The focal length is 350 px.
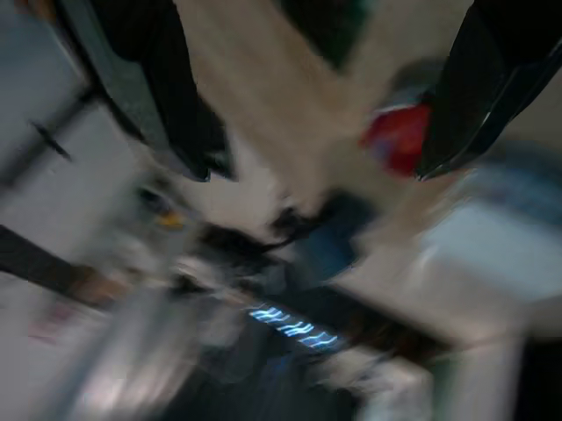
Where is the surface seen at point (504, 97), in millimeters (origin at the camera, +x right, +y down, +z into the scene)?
(43, -23, 70)

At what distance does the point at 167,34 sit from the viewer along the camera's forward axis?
0.07 metres

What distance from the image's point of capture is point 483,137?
3.22 inches

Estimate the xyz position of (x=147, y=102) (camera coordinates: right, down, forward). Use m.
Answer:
(-0.028, -0.023, 0.073)

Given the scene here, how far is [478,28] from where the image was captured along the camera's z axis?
3.00 inches

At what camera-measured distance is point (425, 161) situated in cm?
11.0

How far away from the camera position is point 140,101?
0.238ft

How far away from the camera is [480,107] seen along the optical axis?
0.08m

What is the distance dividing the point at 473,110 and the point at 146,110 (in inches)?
2.77

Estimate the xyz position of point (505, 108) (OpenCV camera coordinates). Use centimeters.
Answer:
(4.5, -2.2, 7.3)

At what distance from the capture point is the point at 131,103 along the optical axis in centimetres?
7.3

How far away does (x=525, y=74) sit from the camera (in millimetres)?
67

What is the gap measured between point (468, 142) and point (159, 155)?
73mm

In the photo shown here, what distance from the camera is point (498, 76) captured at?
0.07 meters
